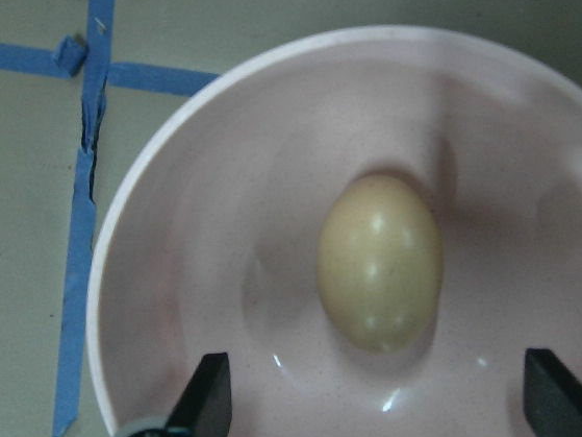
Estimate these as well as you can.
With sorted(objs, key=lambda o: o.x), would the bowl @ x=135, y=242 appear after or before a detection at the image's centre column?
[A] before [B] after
[A] before
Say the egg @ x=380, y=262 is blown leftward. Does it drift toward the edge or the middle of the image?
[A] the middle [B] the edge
[A] the middle
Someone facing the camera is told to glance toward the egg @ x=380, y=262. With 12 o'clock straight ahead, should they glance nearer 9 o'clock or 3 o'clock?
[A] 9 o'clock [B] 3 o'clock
[A] 9 o'clock
